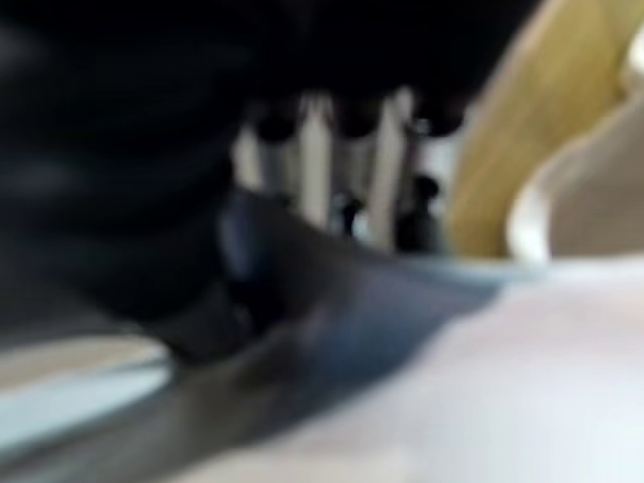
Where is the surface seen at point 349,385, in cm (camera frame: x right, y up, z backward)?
(0.7, -3.5, -9.7)

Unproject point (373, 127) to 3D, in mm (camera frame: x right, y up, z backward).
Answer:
(12, 26, -98)

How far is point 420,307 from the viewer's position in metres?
0.102

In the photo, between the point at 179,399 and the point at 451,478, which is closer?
the point at 451,478

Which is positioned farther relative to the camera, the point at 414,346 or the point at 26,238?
the point at 414,346

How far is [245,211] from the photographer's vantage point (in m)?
0.102

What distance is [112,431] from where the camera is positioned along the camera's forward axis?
0.367ft

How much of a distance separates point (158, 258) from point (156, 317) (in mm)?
15

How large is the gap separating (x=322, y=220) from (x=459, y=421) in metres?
0.067

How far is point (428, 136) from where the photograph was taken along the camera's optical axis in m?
0.099

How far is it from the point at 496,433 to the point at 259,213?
7.6cm

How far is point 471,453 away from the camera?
8.4 cm

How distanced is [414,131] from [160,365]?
0.096 metres

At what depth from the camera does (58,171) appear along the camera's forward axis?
0.061 m

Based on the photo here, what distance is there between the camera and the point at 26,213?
0.064 m

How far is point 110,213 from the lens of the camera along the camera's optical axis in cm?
6.8

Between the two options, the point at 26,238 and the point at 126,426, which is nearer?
the point at 26,238

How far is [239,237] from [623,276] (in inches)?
4.04

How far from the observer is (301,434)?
94 mm

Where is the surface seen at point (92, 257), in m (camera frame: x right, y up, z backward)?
(-0.040, -0.003, -0.073)

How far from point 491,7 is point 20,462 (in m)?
0.187
